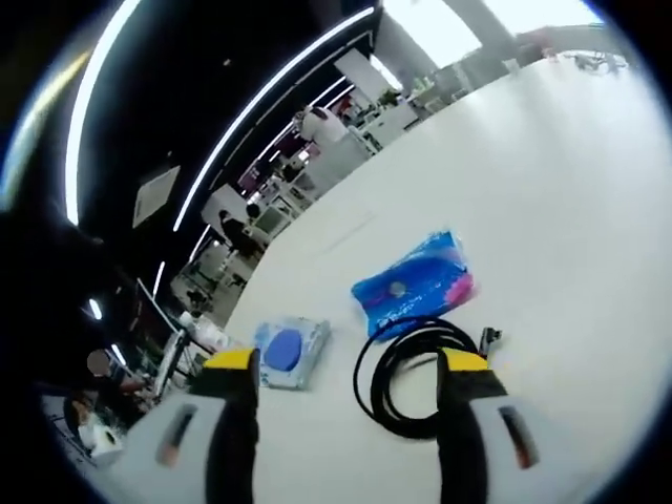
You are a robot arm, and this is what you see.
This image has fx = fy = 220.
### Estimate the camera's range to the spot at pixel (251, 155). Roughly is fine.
4.90 m from the camera.

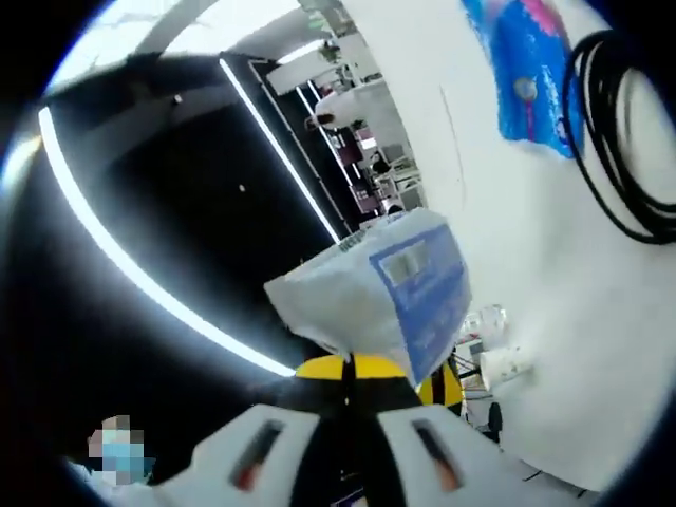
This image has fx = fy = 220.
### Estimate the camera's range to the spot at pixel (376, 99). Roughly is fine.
1.02 m from the camera.

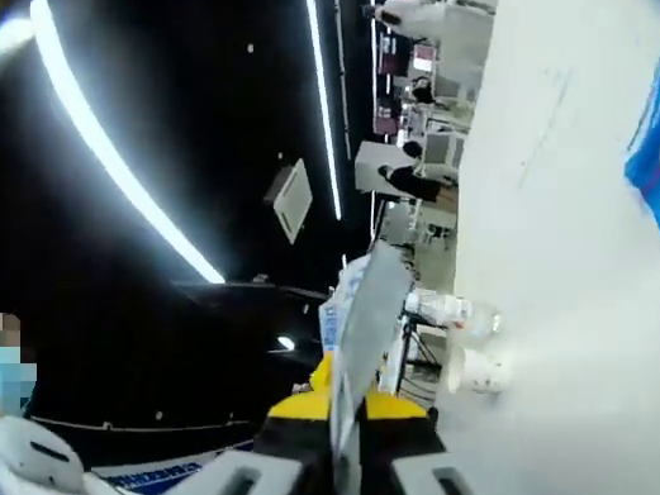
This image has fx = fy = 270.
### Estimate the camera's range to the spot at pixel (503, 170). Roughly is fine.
0.51 m from the camera.

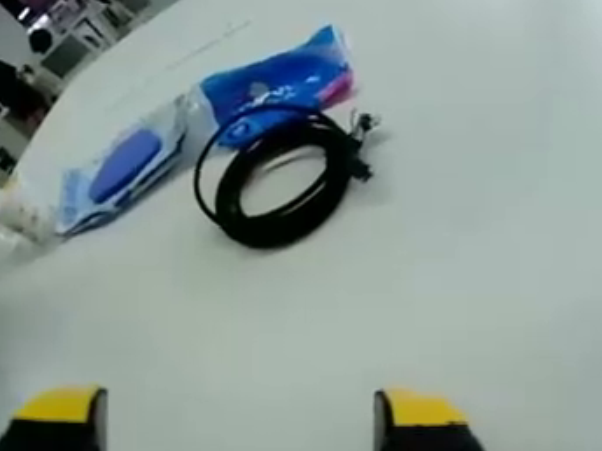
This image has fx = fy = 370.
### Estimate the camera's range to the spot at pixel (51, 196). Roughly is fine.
0.47 m from the camera.

